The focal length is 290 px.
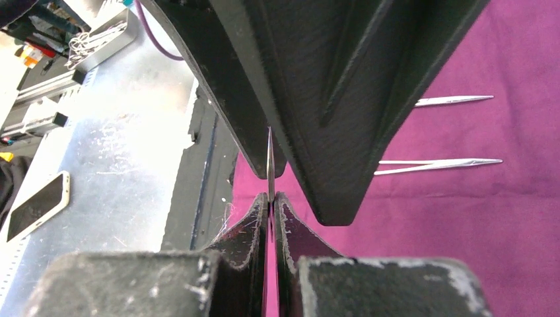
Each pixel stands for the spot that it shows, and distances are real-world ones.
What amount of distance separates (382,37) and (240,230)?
0.07m

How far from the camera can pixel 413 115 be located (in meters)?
0.31

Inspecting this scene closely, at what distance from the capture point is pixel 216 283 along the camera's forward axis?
34 millimetres

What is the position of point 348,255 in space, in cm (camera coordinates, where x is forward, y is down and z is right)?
(28.3, 9.4, 6.8)

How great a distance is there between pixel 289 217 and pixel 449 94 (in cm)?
27.4

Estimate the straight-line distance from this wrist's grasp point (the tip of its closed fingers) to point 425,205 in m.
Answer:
0.19

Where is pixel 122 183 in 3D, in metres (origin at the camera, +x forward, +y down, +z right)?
(0.480, 0.039, -0.267)

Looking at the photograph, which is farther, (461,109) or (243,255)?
(461,109)

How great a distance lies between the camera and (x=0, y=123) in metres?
0.75

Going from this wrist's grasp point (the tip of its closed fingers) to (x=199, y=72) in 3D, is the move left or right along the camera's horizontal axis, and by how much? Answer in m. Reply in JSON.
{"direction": "left", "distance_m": 0.023}

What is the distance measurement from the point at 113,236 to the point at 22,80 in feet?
13.09

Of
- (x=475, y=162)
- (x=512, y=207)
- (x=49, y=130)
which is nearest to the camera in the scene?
(x=512, y=207)

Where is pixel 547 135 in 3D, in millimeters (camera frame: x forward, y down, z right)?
(247, -22, 233)

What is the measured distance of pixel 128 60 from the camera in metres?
0.64

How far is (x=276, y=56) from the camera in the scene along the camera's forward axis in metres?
0.06

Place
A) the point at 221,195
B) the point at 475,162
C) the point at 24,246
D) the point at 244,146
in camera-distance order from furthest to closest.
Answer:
the point at 24,246
the point at 221,195
the point at 475,162
the point at 244,146

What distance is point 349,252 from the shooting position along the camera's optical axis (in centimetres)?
28.3

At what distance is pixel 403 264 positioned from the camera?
3.3 centimetres

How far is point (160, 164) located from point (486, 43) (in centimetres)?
45.8

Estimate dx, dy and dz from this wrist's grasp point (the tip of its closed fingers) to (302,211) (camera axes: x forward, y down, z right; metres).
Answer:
(0.173, 0.037, 0.029)

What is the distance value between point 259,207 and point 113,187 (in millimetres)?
462

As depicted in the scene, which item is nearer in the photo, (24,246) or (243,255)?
(243,255)

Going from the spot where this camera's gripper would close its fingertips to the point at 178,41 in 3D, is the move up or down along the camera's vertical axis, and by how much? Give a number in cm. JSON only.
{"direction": "up", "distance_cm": 6.0}

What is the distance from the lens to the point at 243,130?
109 millimetres

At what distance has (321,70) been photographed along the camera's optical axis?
63 millimetres

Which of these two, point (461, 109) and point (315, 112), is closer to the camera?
point (315, 112)

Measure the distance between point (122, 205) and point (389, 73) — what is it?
0.49 meters
